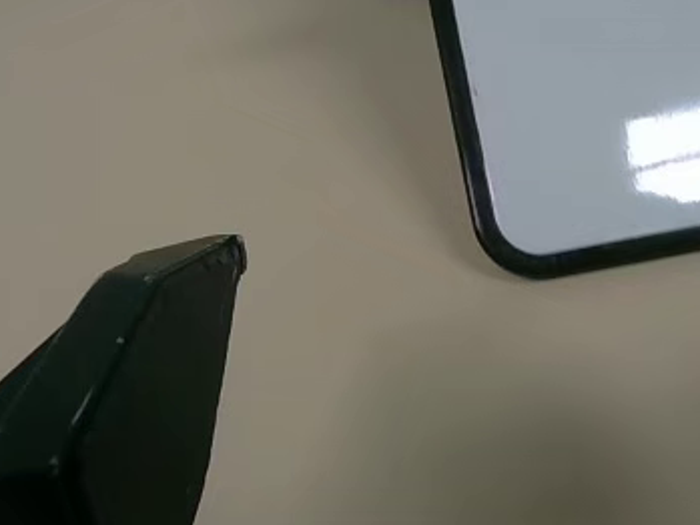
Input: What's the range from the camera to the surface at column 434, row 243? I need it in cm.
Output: About 17 centimetres from the camera.
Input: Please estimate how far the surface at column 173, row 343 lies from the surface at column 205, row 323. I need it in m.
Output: 0.01 metres or so.
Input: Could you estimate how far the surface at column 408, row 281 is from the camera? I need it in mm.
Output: Roughly 164 millimetres from the viewpoint.
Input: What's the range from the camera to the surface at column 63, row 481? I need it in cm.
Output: It's roughly 6 centimetres from the lens.
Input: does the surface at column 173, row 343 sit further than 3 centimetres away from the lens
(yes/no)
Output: Yes
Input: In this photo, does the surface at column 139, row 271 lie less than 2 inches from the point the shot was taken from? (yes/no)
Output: No
